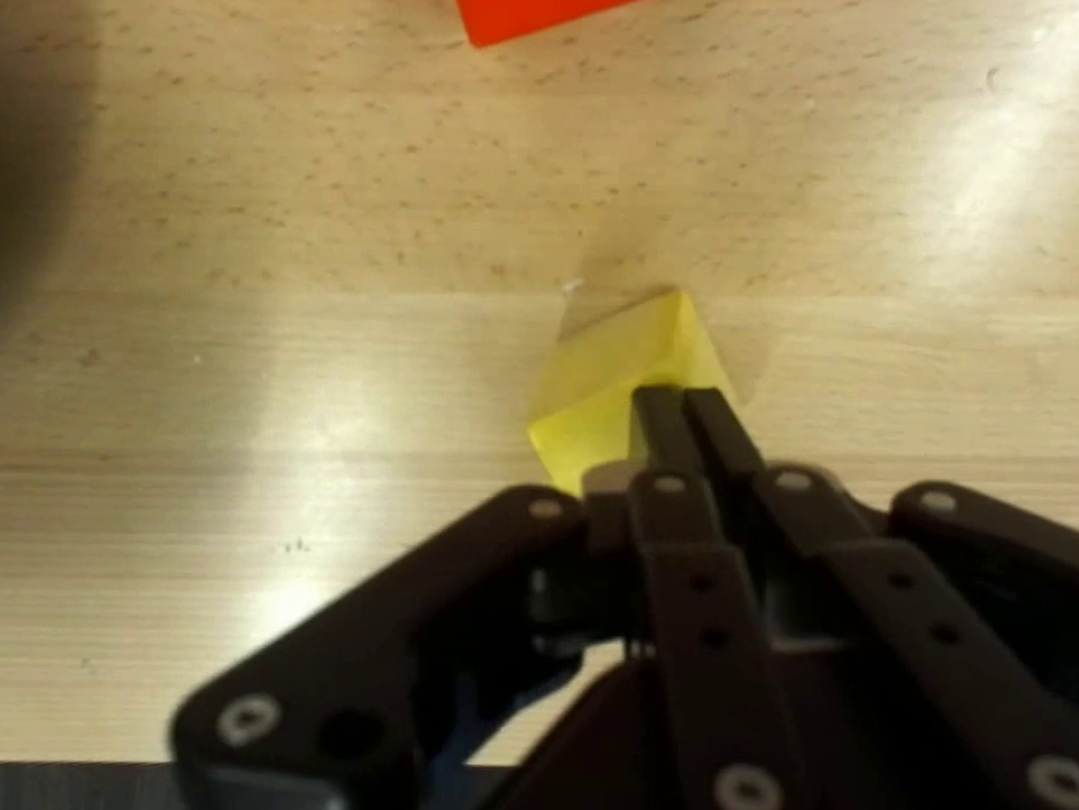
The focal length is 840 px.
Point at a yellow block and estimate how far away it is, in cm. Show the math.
Pixel: (586, 396)
Endpoints: (530, 439), (709, 335)
Apparent size = sqrt((709 - 530)^2 + (439 - 335)^2) = 207 px
Real size ≈ 4.6 cm
Distance from the camera = focal length * real size / apparent size = 840 * 4.6 / 207 = 18.7 cm
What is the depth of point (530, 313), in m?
0.196
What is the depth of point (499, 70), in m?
0.169
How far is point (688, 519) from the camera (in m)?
0.118
